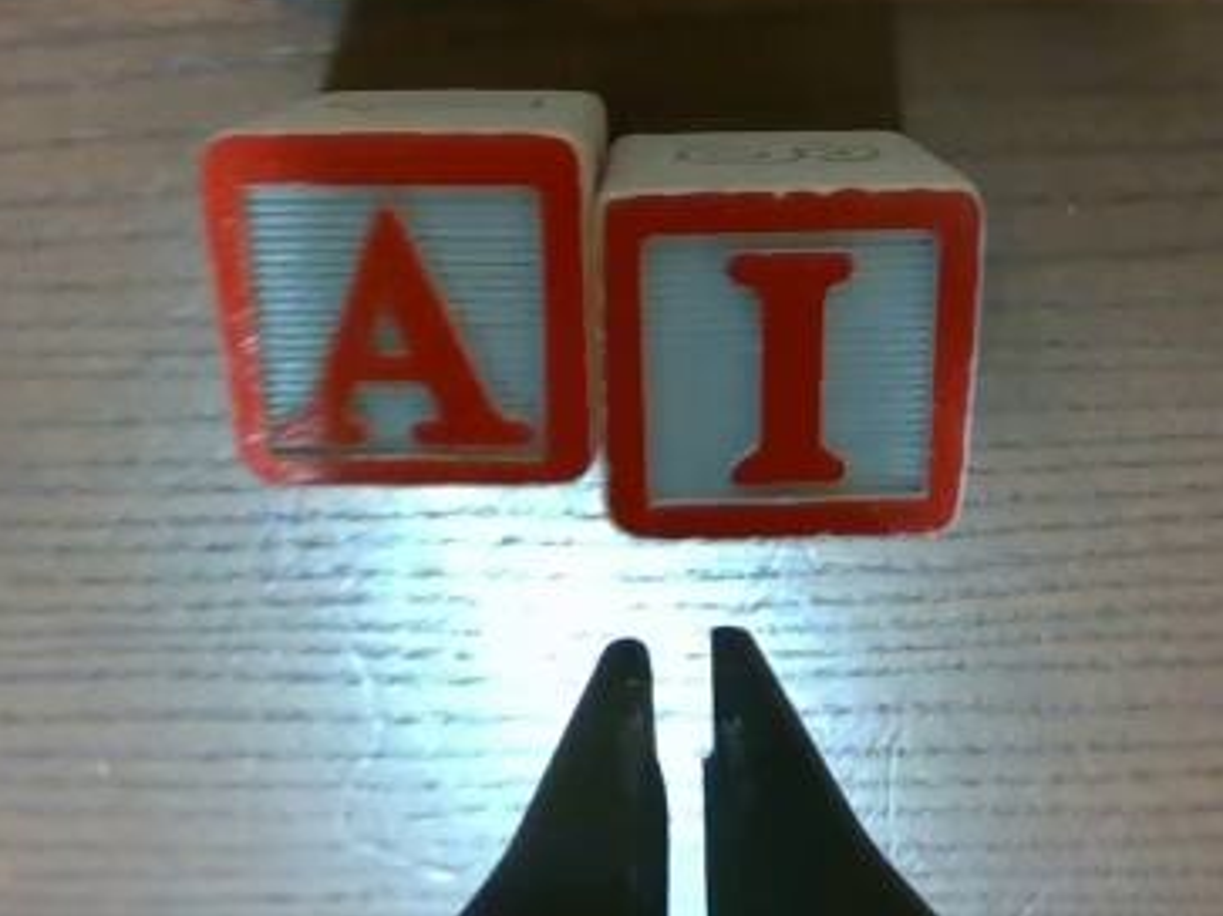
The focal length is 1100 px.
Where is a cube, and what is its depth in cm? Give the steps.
Position in the image: (793, 240)
Edge pixels: (604, 333), (975, 333)
Apparent size = 975 - 604 = 371 px
Real size ≈ 3.0 cm
Depth = focal length * real size / apparent size = 1100 * 3.0 / 371 = 8.9 cm
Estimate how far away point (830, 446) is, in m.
0.09
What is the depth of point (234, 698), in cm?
13.1
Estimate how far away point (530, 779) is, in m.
0.13
